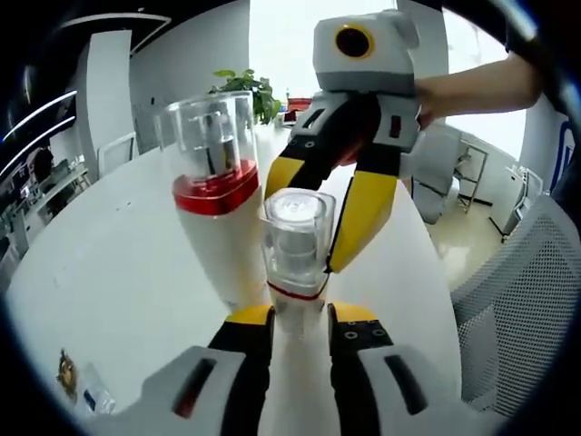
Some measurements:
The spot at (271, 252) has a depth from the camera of 79 mm.
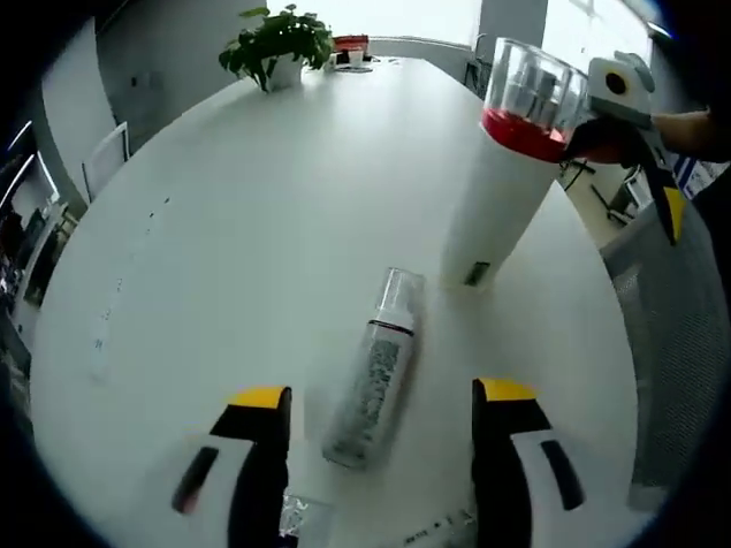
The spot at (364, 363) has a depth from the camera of 122 mm.
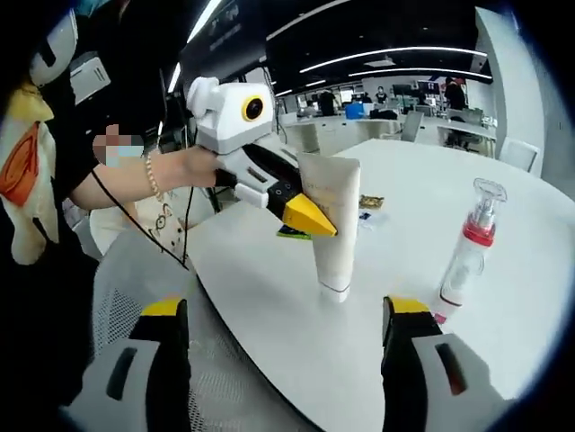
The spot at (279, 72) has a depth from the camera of 4258 mm.
